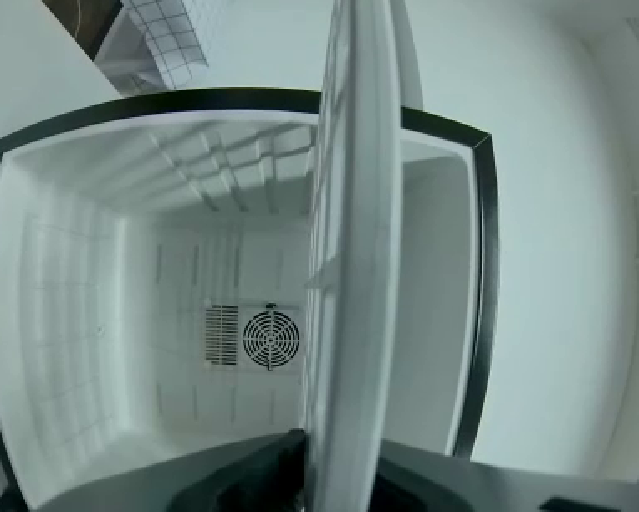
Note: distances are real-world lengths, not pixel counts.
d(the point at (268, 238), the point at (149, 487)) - 0.338 meters
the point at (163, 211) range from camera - 0.336 meters
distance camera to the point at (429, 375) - 0.193 meters
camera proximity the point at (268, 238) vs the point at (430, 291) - The point at (430, 291)
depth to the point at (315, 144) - 0.197 meters
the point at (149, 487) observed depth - 0.044 meters
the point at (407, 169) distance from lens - 0.221 meters
